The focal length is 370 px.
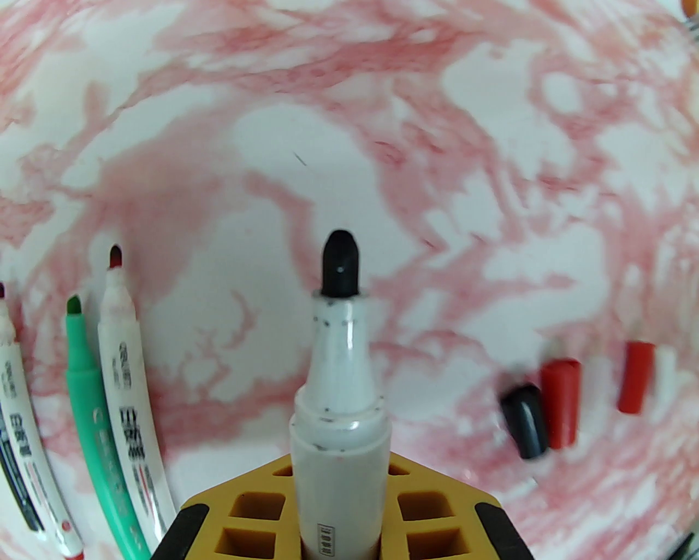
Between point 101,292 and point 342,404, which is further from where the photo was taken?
point 101,292

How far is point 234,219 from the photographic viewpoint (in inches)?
4.70

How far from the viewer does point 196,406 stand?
116 millimetres

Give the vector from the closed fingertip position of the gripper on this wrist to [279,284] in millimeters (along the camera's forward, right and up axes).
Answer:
(29, -15, 45)

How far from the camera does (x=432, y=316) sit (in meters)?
0.13

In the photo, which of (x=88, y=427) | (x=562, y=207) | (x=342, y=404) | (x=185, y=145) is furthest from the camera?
(x=562, y=207)

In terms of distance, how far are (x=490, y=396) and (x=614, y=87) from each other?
20.2cm

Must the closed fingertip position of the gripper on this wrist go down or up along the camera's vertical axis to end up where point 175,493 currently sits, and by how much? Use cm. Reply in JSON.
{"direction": "down", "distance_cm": 3.5}

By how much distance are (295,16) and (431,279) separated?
0.403 feet

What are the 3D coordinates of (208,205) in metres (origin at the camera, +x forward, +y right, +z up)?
(0.118, -0.044, 0.026)

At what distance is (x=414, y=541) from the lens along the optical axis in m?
0.06

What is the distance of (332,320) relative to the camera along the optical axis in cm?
4.7

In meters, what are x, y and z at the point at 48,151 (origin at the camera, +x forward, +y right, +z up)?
(0.108, -0.123, 0.055)

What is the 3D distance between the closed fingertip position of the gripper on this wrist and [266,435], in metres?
0.04

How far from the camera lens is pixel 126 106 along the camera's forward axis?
0.11 meters

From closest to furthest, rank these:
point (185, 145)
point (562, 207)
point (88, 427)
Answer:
point (88, 427) → point (185, 145) → point (562, 207)

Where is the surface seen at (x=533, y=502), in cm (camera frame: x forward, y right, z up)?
(13.5, 9.5, -10.7)

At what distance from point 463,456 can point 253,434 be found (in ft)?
0.27

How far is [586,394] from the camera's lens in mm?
139

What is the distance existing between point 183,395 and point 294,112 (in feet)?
0.35

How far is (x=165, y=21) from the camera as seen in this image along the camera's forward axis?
11.6 cm

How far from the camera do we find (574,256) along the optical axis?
0.457ft

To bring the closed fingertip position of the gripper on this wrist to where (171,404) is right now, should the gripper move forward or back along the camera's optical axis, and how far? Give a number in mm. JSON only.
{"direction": "forward", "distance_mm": 23}

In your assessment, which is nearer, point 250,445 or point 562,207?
point 250,445

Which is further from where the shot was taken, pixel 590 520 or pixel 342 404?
pixel 590 520

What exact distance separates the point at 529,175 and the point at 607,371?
0.343ft

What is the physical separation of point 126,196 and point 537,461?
203 millimetres
